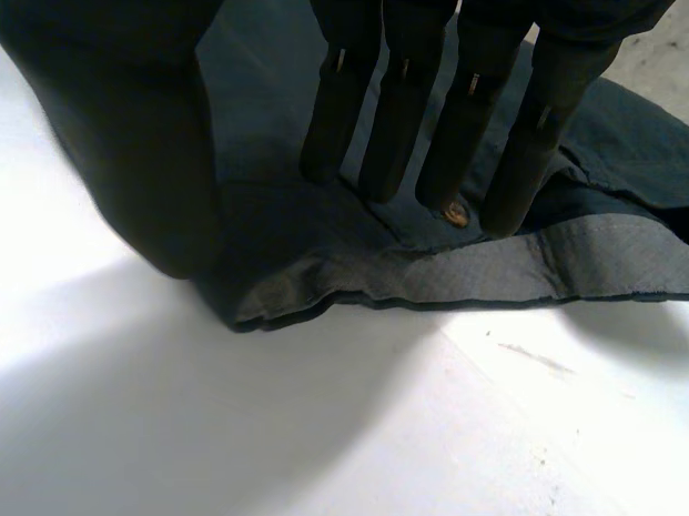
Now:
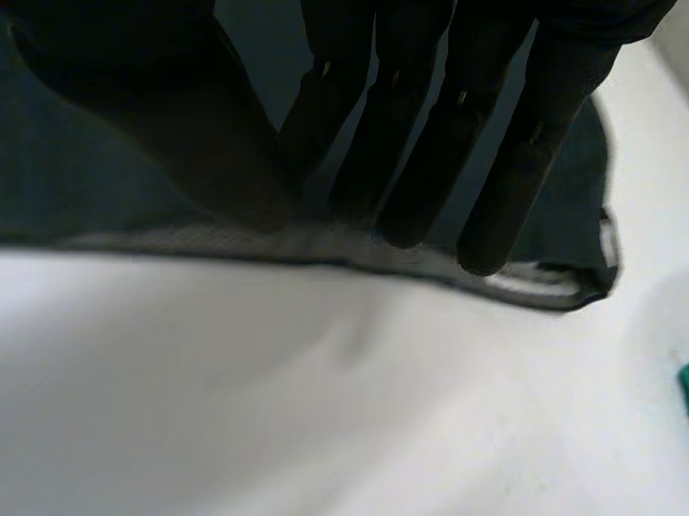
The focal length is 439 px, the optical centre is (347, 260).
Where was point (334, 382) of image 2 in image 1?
out of view
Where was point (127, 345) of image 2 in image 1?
out of view
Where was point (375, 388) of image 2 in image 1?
out of view
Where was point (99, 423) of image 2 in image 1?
out of view
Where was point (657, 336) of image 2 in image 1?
out of view
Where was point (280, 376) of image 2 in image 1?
out of view
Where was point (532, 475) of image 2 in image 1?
out of view
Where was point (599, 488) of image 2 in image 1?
out of view
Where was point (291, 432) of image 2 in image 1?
out of view
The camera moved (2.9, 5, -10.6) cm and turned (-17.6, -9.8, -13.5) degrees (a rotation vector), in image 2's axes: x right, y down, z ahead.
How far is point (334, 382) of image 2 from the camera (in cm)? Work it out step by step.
Match in image 1: out of view, so can't triangulate
Depth ~ 19.3 cm
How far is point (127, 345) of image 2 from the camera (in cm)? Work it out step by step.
Match in image 1: out of view, so can't triangulate
Depth ~ 16.1 cm
